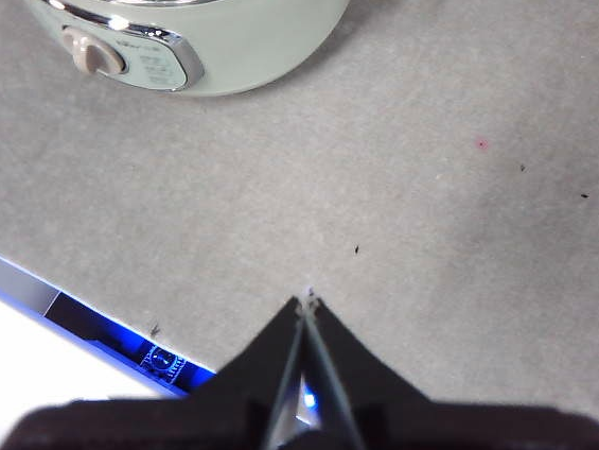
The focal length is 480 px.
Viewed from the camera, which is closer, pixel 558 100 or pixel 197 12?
pixel 197 12

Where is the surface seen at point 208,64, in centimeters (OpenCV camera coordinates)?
(-5.9, -10.4, 31.0)

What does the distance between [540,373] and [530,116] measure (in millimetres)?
203

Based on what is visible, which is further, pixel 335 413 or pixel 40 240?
pixel 40 240

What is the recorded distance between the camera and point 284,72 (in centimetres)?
36.0

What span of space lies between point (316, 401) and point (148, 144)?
0.32 meters

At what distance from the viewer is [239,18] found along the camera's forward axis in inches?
10.84

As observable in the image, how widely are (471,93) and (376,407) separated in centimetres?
37.7

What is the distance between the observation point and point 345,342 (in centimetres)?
10.2

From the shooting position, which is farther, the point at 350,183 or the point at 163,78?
the point at 350,183

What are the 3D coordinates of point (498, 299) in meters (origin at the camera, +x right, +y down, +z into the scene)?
(0.153, 0.057, 0.367)

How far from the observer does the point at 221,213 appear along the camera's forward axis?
37.5cm

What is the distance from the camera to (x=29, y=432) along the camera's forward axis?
0.176ft

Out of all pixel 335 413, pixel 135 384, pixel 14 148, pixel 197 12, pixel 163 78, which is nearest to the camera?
pixel 335 413

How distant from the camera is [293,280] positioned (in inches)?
14.47

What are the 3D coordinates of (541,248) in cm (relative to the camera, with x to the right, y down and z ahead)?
(19.0, 1.9, 37.3)

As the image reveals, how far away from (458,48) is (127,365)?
36.5cm

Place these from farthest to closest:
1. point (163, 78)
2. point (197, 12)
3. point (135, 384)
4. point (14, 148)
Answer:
point (14, 148) → point (135, 384) → point (163, 78) → point (197, 12)

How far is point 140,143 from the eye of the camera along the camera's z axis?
383 mm

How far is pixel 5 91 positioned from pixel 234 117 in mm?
184

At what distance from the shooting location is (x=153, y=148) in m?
0.38

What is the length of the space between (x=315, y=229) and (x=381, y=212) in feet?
0.18

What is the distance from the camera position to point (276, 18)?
0.961ft
